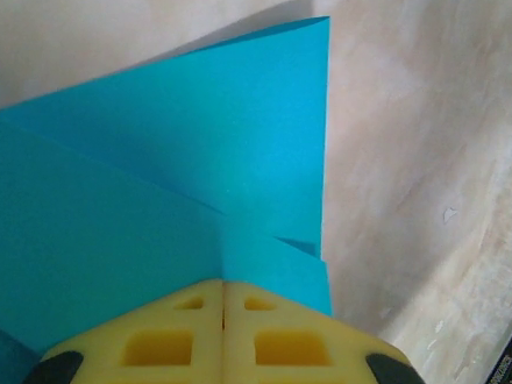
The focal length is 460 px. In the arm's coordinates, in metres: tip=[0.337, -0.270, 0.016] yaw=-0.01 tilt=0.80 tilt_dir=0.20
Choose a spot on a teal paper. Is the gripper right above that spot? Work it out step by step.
Teal paper: pixel (220, 122)
Spot straight below the gripper: (216, 300)
Error right in the picture ≈ -0.003 m
Error up in the picture ≈ 0.039 m
Picture right, in the arm's axes = (cos(yaw), sin(yaw)) = (cos(-0.01), sin(-0.01)) = (1.000, -0.010)
Picture up, in the arm's axes = (-sin(yaw), cos(yaw)) = (0.010, 1.000)
Move = error right * picture right + error up * picture up = -0.003 * (1.000, -0.010) + 0.039 * (0.010, 1.000) = (-0.003, 0.039) m
Target = tip + move = (0.337, -0.270) + (-0.003, 0.039) = (0.334, -0.231) m
Length of the move = sqrt((-0.003)^2 + 0.039^2) = 0.039 m
Lined up (within 0.02 m)? 0.039 >= 0.02, so no
